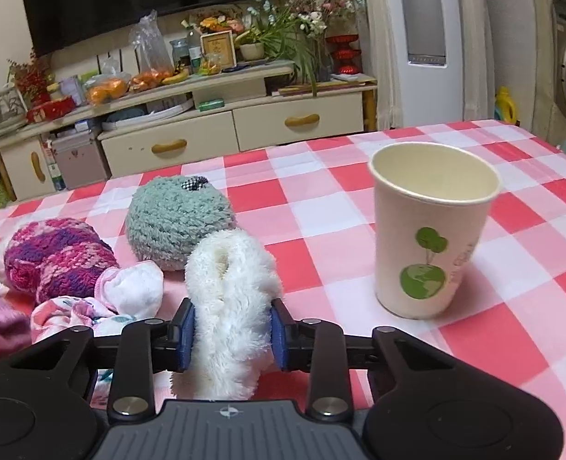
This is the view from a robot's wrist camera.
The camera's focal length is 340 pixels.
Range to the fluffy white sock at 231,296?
The depth is 12cm.

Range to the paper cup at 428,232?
The depth is 14cm.

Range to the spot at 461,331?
The depth is 16cm.

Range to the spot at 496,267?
The depth is 20cm.

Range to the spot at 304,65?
The depth is 119cm.

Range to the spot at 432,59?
The depth is 108cm.

